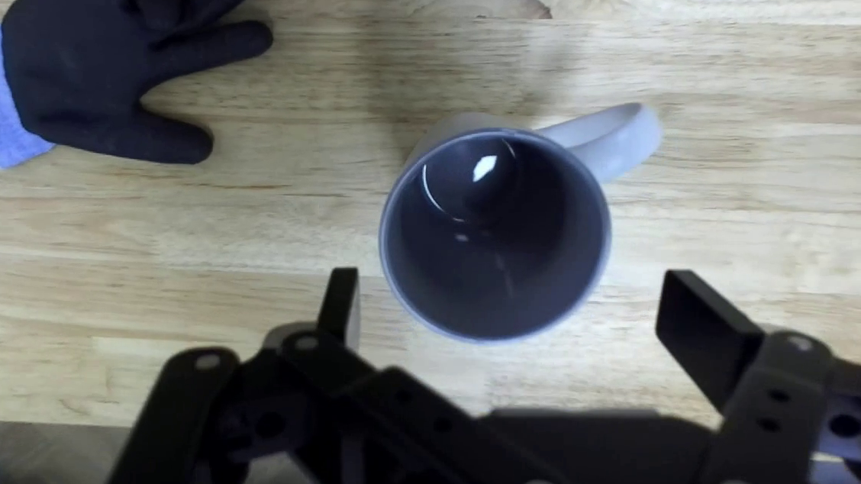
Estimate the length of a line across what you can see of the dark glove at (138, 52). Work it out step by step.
Real span: about 12.5 cm
Opposite edges: (2, 38), (235, 62)
Span in pixels = sqrt((235 - 2)^2 + (62 - 38)^2) = 234 px
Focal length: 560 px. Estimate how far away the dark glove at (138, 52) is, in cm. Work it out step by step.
Depth = focal length * real span / span in pixels = 560 * 12.5 / 234 = 29.9 cm
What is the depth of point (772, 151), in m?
0.314
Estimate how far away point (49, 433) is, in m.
1.260
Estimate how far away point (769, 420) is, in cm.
8.6
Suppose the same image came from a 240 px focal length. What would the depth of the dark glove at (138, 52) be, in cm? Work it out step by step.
Depth = focal length * real span / span in pixels = 240 * 12.5 / 234 = 12.8 cm
